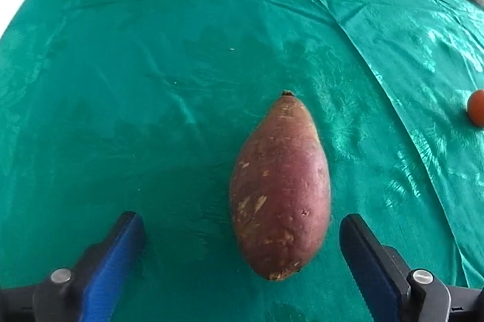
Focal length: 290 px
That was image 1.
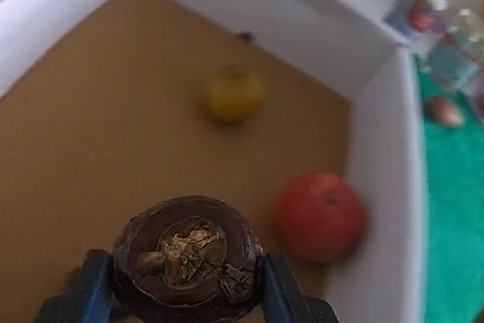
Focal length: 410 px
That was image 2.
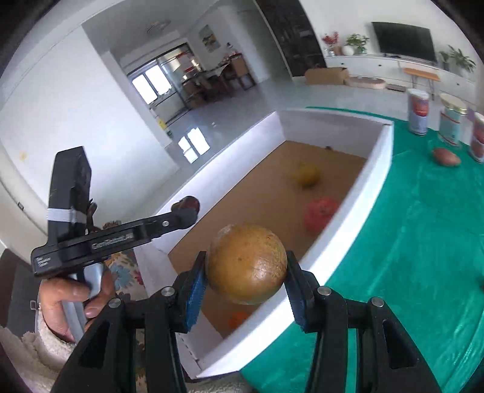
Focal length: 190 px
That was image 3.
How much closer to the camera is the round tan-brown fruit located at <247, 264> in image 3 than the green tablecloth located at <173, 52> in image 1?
10.2 cm
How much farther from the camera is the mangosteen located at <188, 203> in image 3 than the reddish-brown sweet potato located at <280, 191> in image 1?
8.6 cm
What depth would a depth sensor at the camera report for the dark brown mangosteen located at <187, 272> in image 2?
Roughly 11.3 cm
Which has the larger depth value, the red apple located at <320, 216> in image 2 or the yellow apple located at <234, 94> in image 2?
The yellow apple
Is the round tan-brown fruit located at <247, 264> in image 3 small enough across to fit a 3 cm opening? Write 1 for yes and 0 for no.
0
